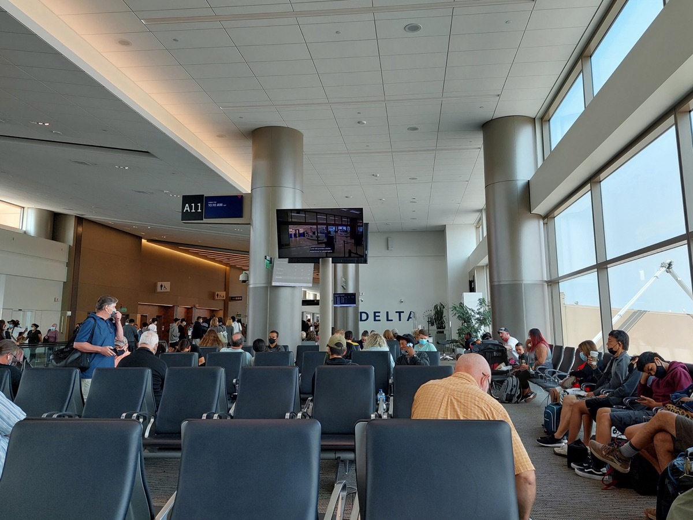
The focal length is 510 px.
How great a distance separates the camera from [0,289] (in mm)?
16938

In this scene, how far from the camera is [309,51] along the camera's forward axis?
8.13m

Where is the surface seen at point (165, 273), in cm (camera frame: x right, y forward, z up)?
(-1004, 2808, -75)

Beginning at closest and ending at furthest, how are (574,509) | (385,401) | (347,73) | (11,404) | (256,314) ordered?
(11,404)
(574,509)
(385,401)
(347,73)
(256,314)

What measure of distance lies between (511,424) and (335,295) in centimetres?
1968

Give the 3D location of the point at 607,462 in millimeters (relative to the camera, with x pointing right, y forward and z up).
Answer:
(1961, 3797, -1519)

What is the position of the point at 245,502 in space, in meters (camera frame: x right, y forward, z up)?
(-0.36, 1.78, -0.85)

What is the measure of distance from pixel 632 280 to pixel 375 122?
6.24m

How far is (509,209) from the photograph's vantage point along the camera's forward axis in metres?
10.7

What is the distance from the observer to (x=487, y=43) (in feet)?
26.3

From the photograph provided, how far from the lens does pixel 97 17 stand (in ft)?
23.6

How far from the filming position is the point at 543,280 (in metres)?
10.6

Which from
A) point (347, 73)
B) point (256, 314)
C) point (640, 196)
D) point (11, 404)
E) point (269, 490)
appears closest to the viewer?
point (269, 490)

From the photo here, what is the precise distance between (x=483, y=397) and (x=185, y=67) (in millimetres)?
8308

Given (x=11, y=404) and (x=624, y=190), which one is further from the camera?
(x=624, y=190)

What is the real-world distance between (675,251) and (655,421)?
11.5 feet

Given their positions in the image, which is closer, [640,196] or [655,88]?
[655,88]

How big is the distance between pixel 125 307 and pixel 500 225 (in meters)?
18.9

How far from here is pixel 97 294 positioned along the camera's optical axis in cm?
2159

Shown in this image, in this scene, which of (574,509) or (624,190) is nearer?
(574,509)

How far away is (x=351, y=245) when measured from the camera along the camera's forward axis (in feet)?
27.9

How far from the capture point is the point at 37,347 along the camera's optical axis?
8.91 m

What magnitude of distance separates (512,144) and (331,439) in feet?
29.3
